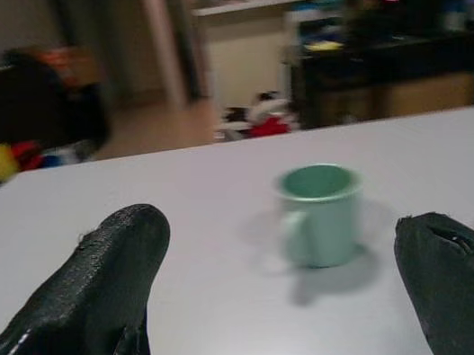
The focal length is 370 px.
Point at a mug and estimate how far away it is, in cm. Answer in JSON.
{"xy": [317, 241], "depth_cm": 35.1}
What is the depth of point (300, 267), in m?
0.36
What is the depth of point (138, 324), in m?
0.08
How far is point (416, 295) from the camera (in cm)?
9.0
